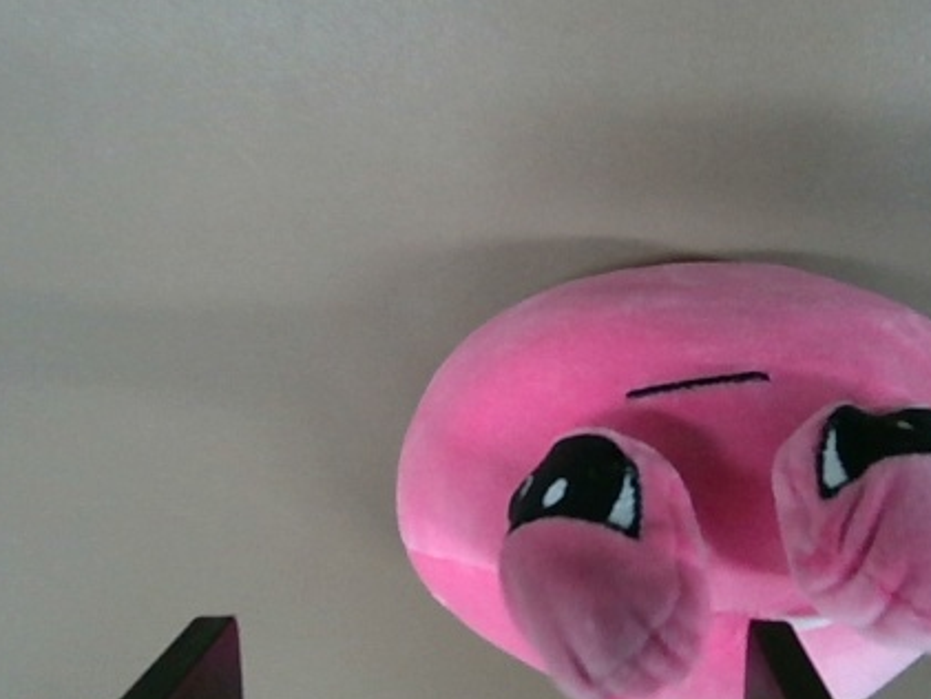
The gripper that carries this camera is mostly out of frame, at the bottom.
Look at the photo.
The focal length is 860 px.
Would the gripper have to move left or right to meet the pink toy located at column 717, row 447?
Going by the photo, right.
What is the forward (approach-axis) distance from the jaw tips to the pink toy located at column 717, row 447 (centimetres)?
3.1 centimetres from the fingertips.
